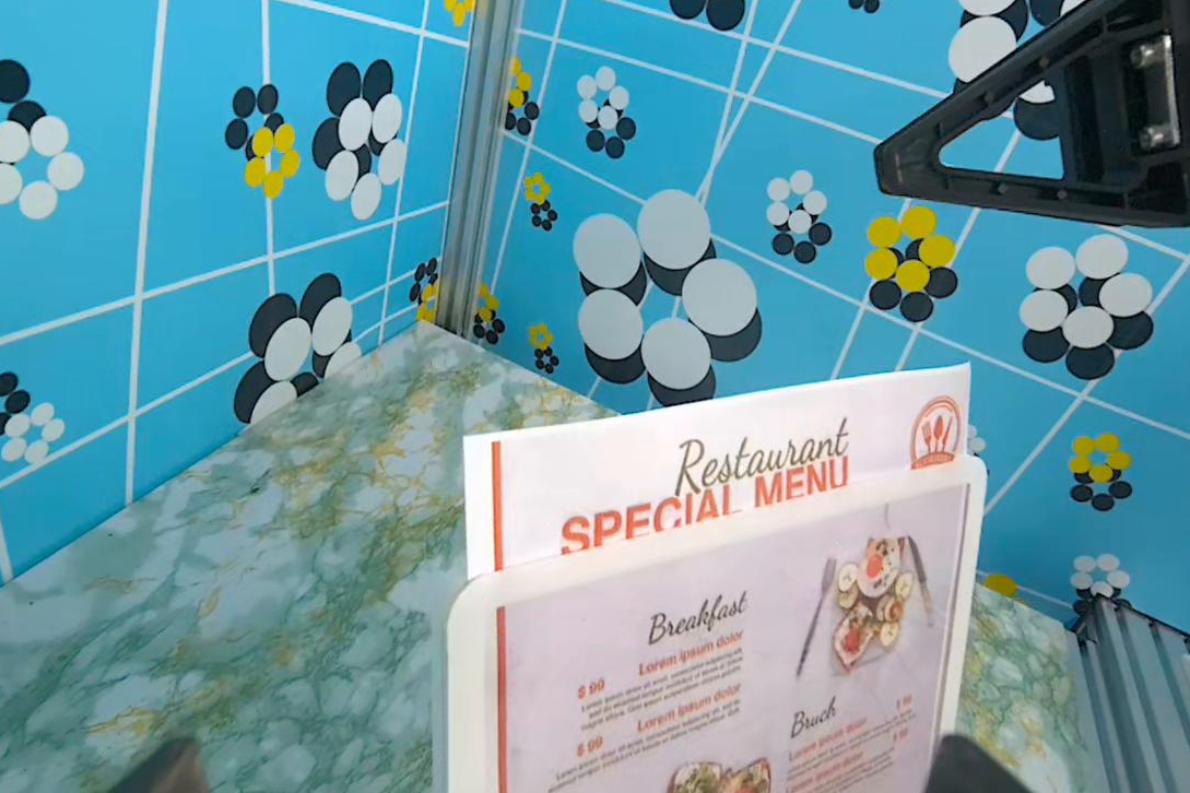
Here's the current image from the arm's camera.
A gripper closing on the paper at (570,488) needs an opening of about three centimetres.
Relative to the camera, the paper at (570,488) sits at a depth of nineteen centimetres.
From the lens, the menu at (703,684) is about twenty-three centimetres away.
